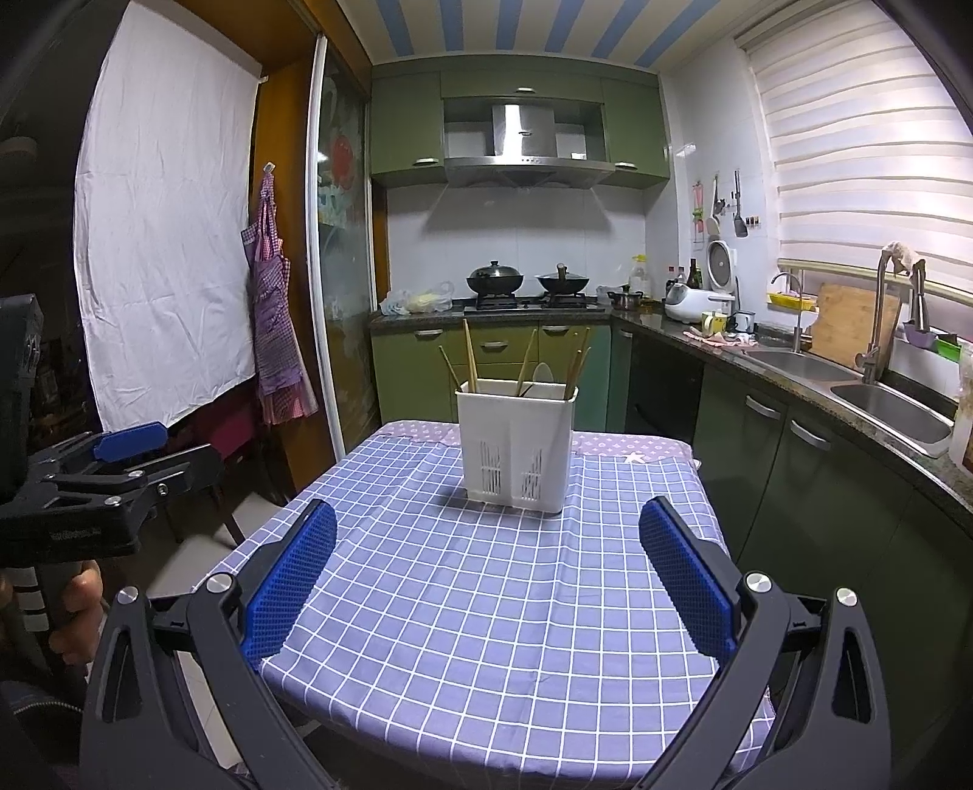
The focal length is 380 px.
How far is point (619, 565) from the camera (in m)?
0.366
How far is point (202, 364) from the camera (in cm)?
98.2
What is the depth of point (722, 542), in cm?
38.1
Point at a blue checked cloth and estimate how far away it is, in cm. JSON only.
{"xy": [488, 646], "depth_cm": 28.1}
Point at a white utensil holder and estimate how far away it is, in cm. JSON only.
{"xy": [515, 442], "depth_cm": 44.9}
